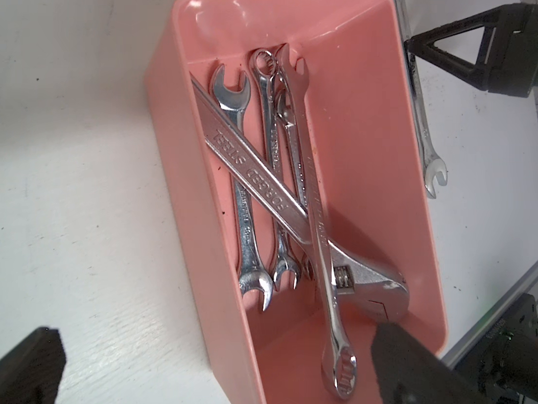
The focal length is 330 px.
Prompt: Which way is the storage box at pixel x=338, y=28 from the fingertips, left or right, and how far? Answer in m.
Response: It's 0.090 metres to the right.

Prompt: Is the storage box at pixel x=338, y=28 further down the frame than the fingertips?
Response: No.

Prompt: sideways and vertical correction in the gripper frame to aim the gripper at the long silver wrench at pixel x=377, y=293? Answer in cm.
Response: Shift 11.5 centimetres to the right and 10.8 centimetres down.

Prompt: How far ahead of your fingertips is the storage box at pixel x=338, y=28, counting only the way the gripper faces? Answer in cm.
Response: Around 20.5 centimetres forward.

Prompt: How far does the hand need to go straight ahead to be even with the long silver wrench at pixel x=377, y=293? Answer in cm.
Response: The long silver wrench at pixel x=377, y=293: 11.0 centimetres.

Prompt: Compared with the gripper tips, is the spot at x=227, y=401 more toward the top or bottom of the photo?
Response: The spot at x=227, y=401 is nearer the bottom of the photo than the gripper tips.

